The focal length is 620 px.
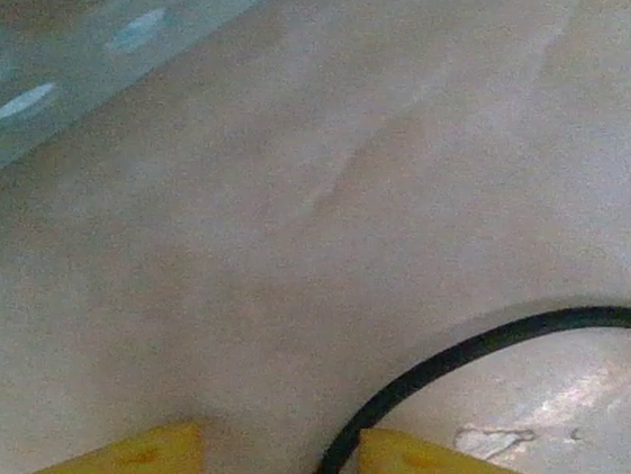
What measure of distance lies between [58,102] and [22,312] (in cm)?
3.5

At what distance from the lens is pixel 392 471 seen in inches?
3.02

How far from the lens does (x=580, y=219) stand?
9.5cm

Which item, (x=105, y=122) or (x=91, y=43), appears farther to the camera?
(x=105, y=122)

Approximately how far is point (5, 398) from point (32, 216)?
0.092 feet

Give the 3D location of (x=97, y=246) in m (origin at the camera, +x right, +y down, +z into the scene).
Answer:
(-0.033, 0.001, 0.090)

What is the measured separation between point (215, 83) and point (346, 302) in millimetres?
38

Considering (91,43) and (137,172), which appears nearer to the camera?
(91,43)

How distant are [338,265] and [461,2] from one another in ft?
0.14

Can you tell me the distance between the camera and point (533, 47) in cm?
9.3

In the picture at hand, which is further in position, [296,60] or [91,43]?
[296,60]

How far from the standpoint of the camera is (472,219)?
3.71 inches

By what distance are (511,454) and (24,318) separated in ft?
0.25

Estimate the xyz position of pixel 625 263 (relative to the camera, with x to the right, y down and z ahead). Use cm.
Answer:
(4.7, 0.4, 9.6)

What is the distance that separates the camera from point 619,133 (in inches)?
3.74

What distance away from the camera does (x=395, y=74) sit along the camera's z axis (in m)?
0.09

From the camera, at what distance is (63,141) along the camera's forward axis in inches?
3.49

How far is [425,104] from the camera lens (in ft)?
0.30

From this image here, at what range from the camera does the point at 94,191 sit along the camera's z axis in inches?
3.53

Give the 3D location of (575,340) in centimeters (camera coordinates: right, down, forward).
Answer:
(4.0, 1.6, 9.7)

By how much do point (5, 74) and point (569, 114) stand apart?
77 mm
